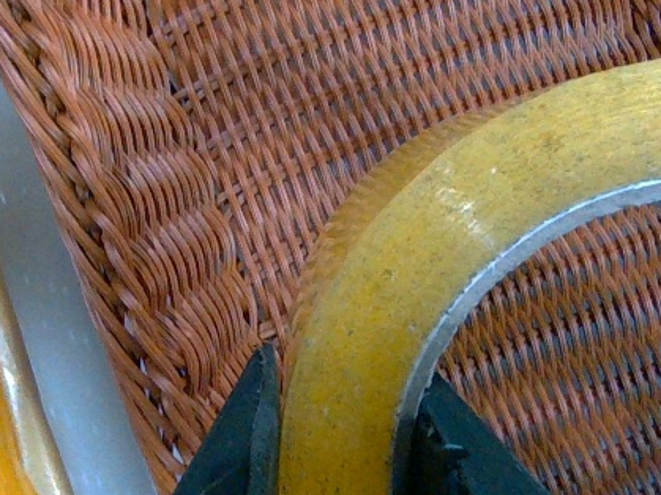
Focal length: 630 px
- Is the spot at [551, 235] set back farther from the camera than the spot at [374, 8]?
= No.
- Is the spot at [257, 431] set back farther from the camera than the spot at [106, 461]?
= No.
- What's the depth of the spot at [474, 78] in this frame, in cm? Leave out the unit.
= 22.7
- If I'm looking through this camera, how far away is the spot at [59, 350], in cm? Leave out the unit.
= 20.5
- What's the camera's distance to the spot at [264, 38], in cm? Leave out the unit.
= 21.1
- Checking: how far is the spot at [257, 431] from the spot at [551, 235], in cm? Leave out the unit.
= 4.4
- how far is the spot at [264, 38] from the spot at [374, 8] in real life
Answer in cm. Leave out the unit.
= 4.1
